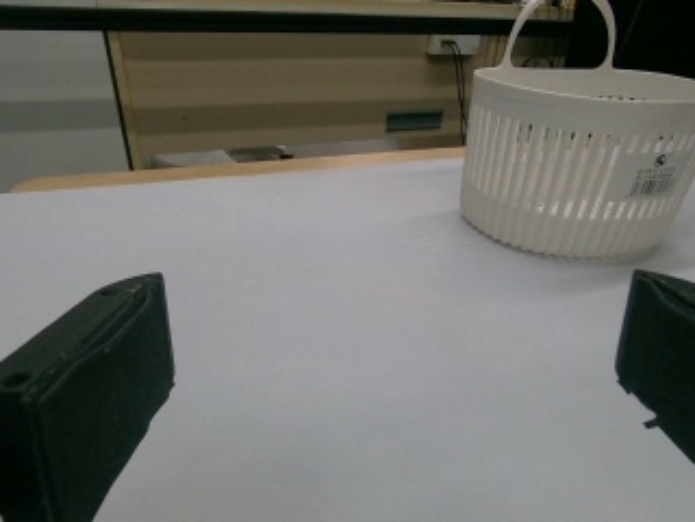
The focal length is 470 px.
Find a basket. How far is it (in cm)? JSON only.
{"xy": [591, 138], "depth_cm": 26.3}
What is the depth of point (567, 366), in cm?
21.7
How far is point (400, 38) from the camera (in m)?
1.449
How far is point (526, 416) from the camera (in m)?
0.189
